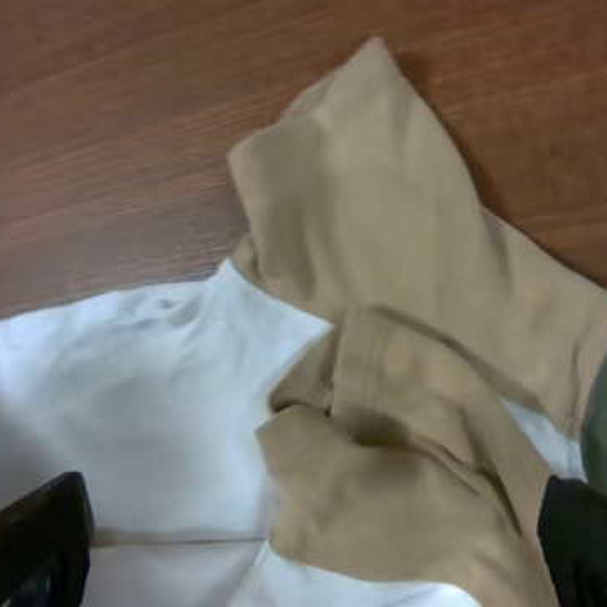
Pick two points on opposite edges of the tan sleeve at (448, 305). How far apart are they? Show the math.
Real span ≈ 14.7 cm
Edges: (279, 122), (567, 434)
Span in pixels = √((567 - 279)² + (434 - 122)²) = 425 px
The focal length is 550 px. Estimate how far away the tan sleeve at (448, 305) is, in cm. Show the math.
Distance from the camera = focal length × real span / span in pixels = 550 × 14.7 / 425 = 19.0 cm
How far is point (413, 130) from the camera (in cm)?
18.7
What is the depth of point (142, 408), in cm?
21.6
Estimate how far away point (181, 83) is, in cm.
23.2
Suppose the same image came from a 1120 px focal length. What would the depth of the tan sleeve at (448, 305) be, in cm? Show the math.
Distance from the camera = focal length × real span / span in pixels = 1120 × 14.7 / 425 = 38.7 cm
